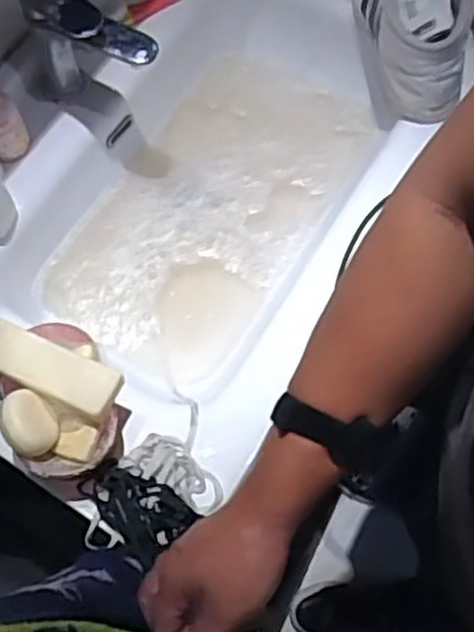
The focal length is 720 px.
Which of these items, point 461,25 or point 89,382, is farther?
point 461,25

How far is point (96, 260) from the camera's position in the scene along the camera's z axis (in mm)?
902

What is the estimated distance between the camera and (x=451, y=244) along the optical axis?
0.43 m

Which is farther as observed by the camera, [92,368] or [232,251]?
[232,251]

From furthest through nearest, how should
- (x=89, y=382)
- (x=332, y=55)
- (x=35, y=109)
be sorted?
(x=332, y=55)
(x=35, y=109)
(x=89, y=382)

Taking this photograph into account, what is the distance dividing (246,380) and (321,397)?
11.55 inches

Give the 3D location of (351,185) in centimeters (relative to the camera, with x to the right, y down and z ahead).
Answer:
(14.7, -17.0, 93.7)

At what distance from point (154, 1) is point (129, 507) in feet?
2.13

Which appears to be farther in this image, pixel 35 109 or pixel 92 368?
pixel 35 109

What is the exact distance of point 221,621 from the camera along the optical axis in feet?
1.56

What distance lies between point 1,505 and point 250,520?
3.503 ft

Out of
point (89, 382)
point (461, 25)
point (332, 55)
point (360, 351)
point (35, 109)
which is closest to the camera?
point (360, 351)

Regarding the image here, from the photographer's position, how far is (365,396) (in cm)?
46.1

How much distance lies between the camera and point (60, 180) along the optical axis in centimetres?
89.8

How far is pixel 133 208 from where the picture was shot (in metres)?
0.93

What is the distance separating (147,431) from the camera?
27.93 inches

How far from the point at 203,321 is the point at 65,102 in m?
0.33

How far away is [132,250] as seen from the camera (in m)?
0.91

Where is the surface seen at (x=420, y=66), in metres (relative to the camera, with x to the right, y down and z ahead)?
(0.192, -0.262, 0.760)

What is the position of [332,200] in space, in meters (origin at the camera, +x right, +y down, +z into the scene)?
(0.122, -0.150, 0.932)

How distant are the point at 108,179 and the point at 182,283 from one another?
17.6 centimetres

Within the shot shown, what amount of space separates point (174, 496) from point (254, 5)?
673 mm

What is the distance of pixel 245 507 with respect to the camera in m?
0.49
